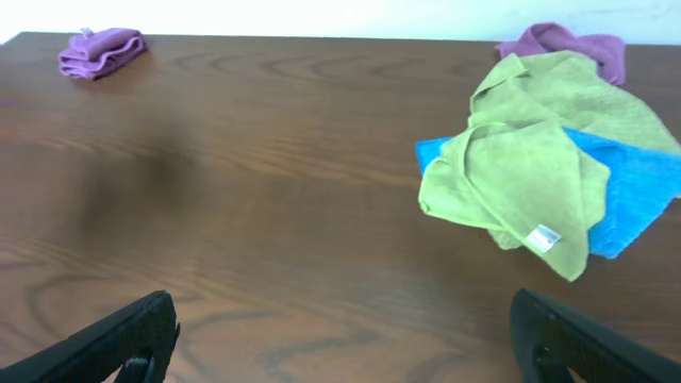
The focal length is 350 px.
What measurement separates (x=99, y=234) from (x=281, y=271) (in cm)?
25.5

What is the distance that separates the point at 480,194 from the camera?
36.5 centimetres

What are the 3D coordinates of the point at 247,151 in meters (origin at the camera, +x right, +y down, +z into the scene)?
(-0.131, -0.056, 0.505)

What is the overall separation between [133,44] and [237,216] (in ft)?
1.64

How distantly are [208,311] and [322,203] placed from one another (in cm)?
17.7

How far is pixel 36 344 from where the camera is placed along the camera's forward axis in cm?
36.4

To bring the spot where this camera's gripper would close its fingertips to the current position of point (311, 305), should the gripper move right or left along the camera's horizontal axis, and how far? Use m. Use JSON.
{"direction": "left", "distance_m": 0.027}

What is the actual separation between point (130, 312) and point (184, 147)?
49.3 cm

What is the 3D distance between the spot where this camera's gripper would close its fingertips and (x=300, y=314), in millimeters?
276

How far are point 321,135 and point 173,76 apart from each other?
0.35 m

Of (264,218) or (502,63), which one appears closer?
(264,218)

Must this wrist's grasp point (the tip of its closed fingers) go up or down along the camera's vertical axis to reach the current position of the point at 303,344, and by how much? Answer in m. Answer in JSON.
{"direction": "down", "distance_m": 0.115}

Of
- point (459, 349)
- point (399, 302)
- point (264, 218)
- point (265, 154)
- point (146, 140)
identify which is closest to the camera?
point (459, 349)

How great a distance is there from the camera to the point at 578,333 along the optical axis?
0.07 m

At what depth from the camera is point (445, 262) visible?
0.37 meters

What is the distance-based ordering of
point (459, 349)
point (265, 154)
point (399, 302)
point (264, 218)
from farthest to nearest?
1. point (265, 154)
2. point (264, 218)
3. point (399, 302)
4. point (459, 349)

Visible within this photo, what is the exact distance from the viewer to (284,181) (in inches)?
18.16

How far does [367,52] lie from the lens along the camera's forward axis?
2.049ft

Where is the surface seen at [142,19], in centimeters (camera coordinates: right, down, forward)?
(-43.6, -38.0, 76.3)

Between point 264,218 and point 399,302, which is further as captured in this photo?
point 264,218

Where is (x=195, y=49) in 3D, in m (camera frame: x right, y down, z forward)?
(-0.291, -0.288, 0.703)

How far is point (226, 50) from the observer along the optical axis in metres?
0.69

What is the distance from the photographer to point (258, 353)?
333mm

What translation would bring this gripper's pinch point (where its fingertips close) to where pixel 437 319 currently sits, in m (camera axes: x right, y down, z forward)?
(0.098, 0.091, 0.239)

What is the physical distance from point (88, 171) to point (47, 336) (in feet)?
0.81

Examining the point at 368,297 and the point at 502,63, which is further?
the point at 502,63

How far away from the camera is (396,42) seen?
636 millimetres
